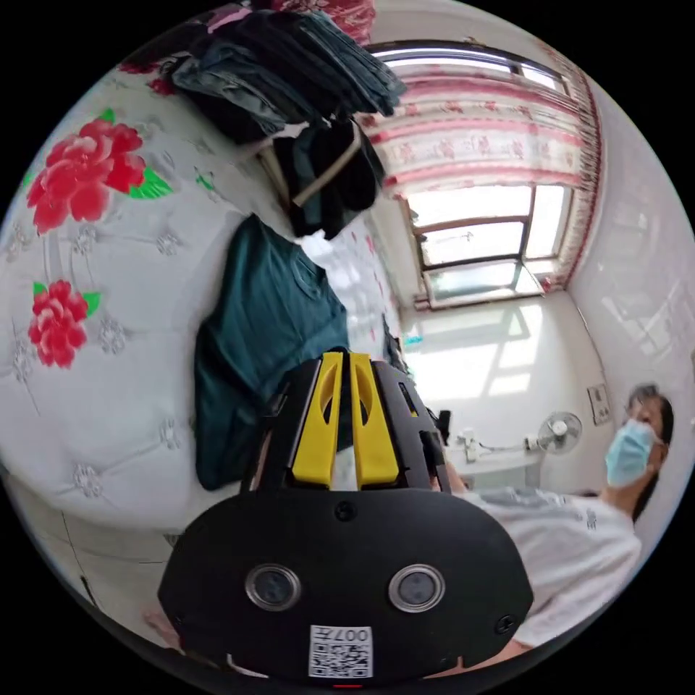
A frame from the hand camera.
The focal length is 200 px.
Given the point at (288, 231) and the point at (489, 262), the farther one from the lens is the point at (489, 262).
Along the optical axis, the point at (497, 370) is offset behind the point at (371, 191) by 75.7 in.
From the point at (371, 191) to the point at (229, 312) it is 22.2 in.
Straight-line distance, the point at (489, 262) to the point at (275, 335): 139.8 in.
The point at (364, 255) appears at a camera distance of 63.5 in.
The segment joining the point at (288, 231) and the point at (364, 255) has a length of 46.2 in.
